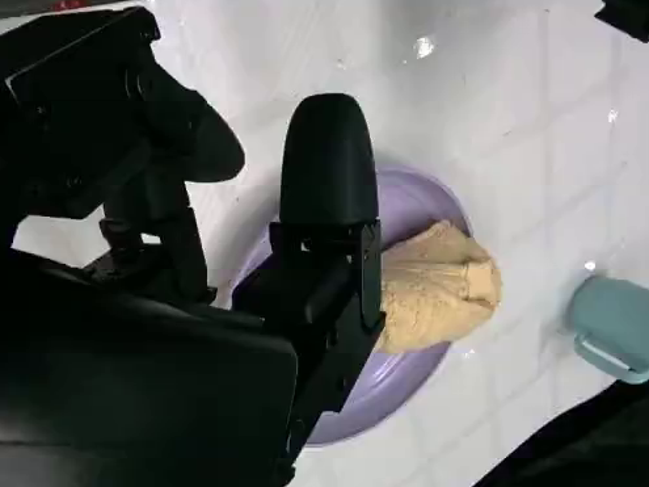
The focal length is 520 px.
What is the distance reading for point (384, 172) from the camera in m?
0.330

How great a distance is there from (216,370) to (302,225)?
5.1cm

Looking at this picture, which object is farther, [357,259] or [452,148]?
[452,148]

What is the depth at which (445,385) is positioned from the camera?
48.2 centimetres

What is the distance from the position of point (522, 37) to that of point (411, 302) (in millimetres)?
219

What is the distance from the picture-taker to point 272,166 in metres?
0.309

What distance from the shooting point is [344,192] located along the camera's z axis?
0.363ft

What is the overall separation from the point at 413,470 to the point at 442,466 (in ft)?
0.145

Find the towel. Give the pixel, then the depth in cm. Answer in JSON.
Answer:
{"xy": [441, 298], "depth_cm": 34.1}

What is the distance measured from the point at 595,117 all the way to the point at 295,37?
12.39 inches

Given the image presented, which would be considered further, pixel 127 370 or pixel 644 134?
pixel 644 134

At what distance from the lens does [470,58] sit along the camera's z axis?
1.195 ft

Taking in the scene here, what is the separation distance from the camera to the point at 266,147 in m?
0.302

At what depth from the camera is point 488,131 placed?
1.312 feet

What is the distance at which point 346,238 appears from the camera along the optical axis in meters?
0.109

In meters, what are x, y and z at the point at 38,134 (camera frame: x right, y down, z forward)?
(-0.044, -0.017, 0.076)

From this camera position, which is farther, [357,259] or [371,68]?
[371,68]

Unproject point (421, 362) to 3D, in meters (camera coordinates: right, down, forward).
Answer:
(0.077, 0.095, 0.415)

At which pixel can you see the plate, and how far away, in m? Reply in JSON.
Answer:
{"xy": [405, 196], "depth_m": 0.360}
